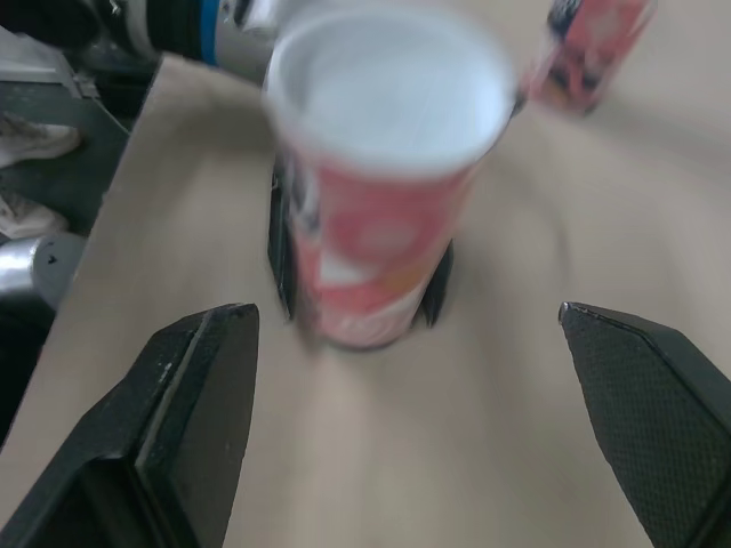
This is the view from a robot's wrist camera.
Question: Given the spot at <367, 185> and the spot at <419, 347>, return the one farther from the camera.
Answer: the spot at <419, 347>

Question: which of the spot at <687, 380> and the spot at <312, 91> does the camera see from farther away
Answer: the spot at <312, 91>

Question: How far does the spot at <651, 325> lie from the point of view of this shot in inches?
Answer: around 3.0 inches

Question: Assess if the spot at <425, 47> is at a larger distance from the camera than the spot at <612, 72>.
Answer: no

